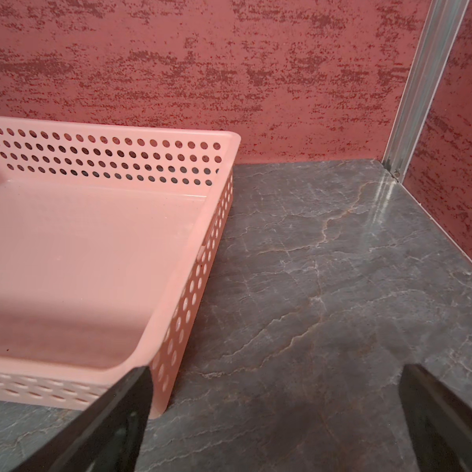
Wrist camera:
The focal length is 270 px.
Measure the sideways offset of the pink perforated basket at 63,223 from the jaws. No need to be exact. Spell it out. Left: ten inches
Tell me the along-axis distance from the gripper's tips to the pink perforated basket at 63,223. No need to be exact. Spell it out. Nine inches
